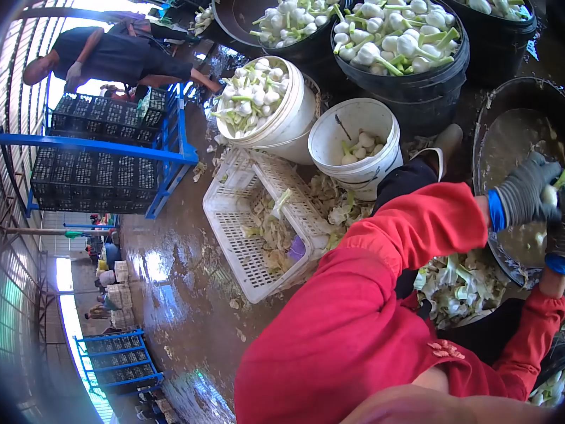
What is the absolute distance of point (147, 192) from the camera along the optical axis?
193.1cm

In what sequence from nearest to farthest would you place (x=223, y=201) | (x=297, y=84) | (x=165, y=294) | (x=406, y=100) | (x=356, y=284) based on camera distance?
1. (x=356, y=284)
2. (x=406, y=100)
3. (x=297, y=84)
4. (x=223, y=201)
5. (x=165, y=294)

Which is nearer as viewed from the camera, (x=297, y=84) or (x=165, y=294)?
(x=297, y=84)

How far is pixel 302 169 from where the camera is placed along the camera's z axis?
1004 millimetres

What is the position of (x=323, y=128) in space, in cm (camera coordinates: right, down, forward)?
(13.0, -26.8, 65.9)

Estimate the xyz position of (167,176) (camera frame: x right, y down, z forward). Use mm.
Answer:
(-1063, -326, 1798)

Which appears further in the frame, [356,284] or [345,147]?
[345,147]

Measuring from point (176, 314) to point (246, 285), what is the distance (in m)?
1.879

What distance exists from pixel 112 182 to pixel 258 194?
1.554m

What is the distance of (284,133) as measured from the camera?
25.20 inches

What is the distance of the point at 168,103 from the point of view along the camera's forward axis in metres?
2.130

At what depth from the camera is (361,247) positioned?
0.252 meters

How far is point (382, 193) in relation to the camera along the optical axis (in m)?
0.358

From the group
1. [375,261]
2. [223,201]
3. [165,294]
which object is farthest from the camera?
[165,294]

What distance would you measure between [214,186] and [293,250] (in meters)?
0.454

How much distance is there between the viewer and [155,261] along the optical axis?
253.7 centimetres

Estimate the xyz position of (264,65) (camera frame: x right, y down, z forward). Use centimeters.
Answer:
(-6.3, -48.4, 60.1)

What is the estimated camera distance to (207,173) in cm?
154.4

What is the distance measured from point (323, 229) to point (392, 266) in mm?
484

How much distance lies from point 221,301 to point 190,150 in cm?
119.2

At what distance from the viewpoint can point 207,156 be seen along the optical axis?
1531mm

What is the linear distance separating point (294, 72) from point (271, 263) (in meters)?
0.743
